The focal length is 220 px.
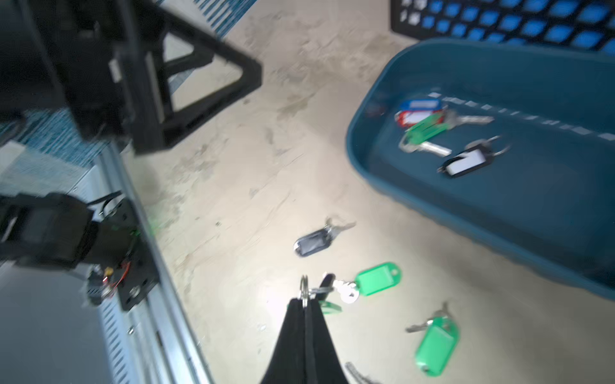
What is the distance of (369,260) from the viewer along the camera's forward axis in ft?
0.790

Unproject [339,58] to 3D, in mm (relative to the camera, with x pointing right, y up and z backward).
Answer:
(61, 207, -366)

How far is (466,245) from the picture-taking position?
213mm

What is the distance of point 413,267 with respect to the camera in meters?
0.224

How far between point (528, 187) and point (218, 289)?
0.371 meters

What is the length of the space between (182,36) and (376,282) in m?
0.244

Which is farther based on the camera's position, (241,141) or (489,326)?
(241,141)

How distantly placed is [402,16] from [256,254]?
1.237 feet

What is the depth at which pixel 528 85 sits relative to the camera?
21.3 centimetres

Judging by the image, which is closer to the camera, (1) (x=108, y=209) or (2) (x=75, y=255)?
(2) (x=75, y=255)

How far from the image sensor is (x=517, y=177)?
0.215 m

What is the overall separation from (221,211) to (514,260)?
1.166 ft

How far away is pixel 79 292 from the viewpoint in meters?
0.388

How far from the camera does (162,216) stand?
0.389 meters

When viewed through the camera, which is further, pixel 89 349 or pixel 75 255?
pixel 89 349

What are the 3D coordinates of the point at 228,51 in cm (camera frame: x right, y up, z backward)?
(-4.3, 7.4, -12.3)

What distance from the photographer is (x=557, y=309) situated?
176 millimetres
